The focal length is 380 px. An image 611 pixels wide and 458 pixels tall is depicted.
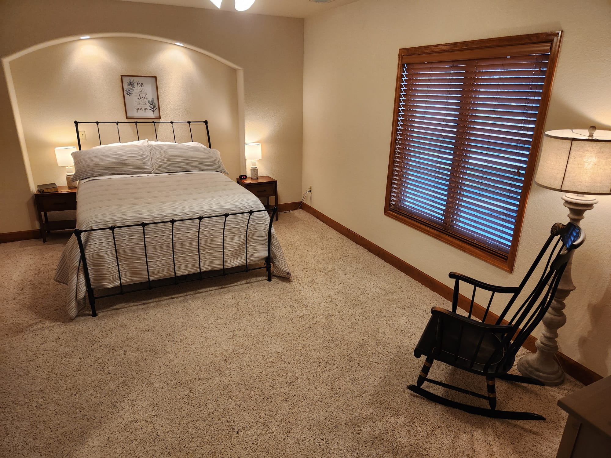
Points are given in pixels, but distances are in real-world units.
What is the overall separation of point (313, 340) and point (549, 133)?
190 centimetres

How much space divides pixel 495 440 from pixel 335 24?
4.09m

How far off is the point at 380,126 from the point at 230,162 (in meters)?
2.37

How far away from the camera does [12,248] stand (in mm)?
4094

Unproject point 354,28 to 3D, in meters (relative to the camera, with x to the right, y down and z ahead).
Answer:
(0.50, -2.05, 3.93)

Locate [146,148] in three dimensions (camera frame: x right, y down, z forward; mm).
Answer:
(-1815, -914, 4375)

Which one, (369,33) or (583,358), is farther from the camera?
(369,33)

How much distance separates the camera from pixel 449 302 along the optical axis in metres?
3.22

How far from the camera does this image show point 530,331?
187cm

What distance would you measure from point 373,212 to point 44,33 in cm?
379

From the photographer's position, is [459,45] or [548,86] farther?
[459,45]

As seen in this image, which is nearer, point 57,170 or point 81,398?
point 81,398

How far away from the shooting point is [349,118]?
13.9ft

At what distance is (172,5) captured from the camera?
420 cm

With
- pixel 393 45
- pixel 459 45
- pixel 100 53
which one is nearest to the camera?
pixel 459 45

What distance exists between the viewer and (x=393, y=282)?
3529 mm

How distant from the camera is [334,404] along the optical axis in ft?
7.02

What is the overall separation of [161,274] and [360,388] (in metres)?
1.84

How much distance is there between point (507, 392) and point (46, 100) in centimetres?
508

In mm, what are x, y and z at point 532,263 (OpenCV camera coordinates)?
(1485, 223, 2518)

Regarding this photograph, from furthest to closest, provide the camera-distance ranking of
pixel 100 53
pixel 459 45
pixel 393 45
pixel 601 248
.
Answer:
1. pixel 100 53
2. pixel 393 45
3. pixel 459 45
4. pixel 601 248

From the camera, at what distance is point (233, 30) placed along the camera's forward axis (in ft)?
15.0

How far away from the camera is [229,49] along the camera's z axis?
4.61 m
